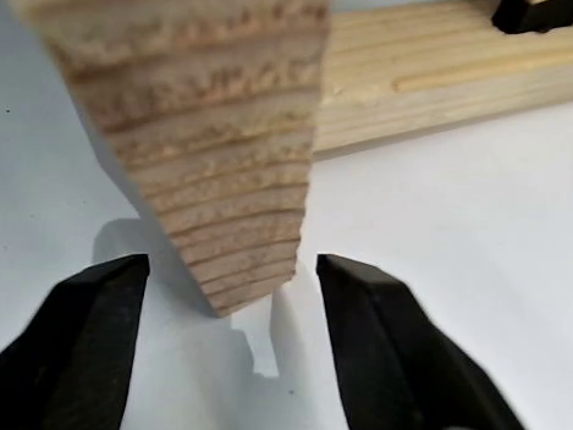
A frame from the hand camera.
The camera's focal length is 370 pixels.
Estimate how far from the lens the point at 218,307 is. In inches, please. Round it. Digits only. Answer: 4
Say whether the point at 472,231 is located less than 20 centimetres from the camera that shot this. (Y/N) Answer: Y
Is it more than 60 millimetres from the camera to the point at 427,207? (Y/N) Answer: Y
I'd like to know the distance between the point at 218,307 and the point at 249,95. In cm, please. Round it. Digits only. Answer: 6
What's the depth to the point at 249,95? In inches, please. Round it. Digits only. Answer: 2
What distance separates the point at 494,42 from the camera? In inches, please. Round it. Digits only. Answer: 5
